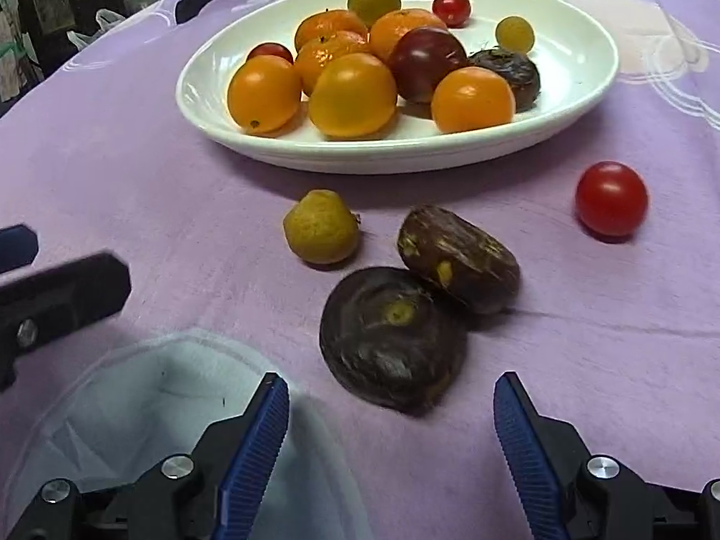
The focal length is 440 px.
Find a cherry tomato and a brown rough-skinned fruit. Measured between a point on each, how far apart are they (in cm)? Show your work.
Cherry tomato: pixel (610, 191), depth ~ 15.0 cm
Brown rough-skinned fruit: pixel (444, 249), depth ~ 12.2 cm
Offset in the image plane ~ 7.2 cm
Depth offset = 15.0 - 12.2 = 2.8 cm
Straight-line distance = sqrt(offset in the image plane**2 + depth offset**2) = sqrt(7.2**2 + 2.8**2) = 7.7 cm
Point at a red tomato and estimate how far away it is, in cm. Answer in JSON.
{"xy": [273, 45], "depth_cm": 22.9}
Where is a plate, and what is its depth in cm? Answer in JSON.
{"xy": [575, 51], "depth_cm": 22.7}
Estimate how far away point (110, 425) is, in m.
0.13
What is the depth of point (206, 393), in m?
0.14
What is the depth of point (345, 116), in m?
0.18
